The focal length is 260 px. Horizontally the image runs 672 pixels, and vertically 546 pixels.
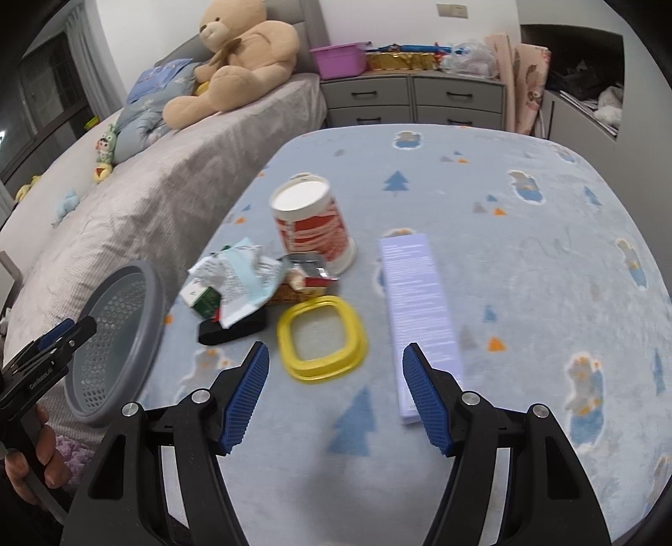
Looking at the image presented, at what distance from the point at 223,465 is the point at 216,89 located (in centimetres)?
102.1

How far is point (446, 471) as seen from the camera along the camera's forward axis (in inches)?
5.06

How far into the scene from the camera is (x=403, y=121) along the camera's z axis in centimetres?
110.0

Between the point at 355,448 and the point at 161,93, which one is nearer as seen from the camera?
the point at 355,448

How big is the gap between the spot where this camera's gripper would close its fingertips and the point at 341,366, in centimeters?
6.3

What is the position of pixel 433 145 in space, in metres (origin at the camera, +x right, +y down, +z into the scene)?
(0.167, -0.235, 0.381)

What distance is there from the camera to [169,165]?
504mm

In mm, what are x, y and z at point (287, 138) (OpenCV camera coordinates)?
(-192, -562, 895)

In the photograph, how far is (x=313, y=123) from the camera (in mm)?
1044

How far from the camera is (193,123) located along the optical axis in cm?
85.9

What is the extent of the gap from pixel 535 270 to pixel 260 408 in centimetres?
28.6

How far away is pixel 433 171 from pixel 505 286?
0.208m

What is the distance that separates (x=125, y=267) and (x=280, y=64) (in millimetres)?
1138

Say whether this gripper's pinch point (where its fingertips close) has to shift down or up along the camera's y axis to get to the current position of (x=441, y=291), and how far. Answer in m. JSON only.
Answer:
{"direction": "up", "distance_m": 0.029}

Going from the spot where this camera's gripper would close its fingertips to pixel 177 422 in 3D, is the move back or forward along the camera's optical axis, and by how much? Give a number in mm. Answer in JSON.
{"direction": "back", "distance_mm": 72}

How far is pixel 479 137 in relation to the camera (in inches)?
15.24

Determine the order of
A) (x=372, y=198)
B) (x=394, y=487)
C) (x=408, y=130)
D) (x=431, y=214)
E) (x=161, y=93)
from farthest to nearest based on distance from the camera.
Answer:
(x=161, y=93) > (x=408, y=130) > (x=372, y=198) > (x=431, y=214) > (x=394, y=487)

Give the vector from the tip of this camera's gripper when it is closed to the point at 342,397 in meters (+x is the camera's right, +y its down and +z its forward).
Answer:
(0.003, 0.050, 0.050)

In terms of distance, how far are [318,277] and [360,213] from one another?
0.124 meters

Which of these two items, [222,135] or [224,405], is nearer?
[224,405]

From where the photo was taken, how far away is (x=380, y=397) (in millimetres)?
173

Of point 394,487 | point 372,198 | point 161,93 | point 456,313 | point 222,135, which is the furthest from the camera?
point 161,93

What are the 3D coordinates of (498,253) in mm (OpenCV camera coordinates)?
(166, -29, 226)

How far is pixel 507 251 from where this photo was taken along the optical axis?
0.736ft

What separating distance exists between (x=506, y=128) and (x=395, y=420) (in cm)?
139.6

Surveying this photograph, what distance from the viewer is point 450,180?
31.2cm
